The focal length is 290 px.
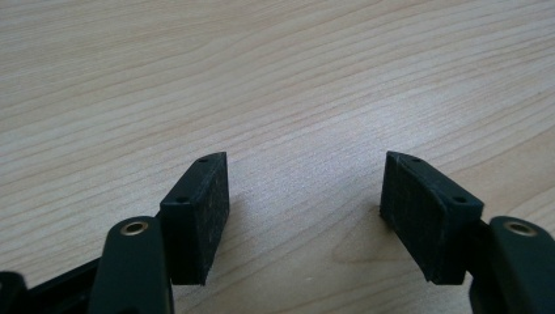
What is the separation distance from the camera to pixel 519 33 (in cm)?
15.8

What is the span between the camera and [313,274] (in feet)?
0.32

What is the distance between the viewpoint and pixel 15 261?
0.337 feet

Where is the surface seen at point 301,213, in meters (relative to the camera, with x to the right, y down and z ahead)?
(0.009, 0.022, 0.110)

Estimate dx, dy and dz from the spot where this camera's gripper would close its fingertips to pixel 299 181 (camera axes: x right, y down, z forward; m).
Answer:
(-0.001, 0.002, 0.003)

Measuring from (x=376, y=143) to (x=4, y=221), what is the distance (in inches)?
6.06

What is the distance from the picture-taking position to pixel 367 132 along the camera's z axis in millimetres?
127

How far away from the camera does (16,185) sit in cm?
11.8

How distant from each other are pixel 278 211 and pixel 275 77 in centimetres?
7.1

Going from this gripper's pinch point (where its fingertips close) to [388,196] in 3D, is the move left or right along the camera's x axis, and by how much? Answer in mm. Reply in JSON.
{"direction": "right", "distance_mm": 26}

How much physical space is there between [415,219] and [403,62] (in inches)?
4.07

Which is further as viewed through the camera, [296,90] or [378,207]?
[296,90]

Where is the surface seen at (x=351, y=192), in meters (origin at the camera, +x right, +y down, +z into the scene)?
(0.029, 0.014, 0.113)

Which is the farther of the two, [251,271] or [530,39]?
[530,39]

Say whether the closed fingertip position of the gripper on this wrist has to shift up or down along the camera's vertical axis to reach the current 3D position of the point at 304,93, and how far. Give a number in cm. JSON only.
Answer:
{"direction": "up", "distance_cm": 3.9}

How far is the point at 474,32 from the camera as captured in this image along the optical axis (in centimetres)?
16.0

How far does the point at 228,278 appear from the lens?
98mm

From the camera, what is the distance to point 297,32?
0.16 meters

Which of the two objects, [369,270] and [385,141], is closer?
[369,270]

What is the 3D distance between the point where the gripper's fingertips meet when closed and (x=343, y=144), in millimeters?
26

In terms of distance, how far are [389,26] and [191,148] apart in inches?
5.16

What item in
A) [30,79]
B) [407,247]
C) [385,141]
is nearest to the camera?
[407,247]

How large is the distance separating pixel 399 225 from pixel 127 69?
5.93 inches

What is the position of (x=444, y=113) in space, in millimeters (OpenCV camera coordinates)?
(78, -21, 132)

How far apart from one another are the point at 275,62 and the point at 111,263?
124mm

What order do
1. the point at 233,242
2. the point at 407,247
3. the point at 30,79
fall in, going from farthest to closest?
1. the point at 30,79
2. the point at 233,242
3. the point at 407,247

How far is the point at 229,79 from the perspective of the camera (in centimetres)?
14.6
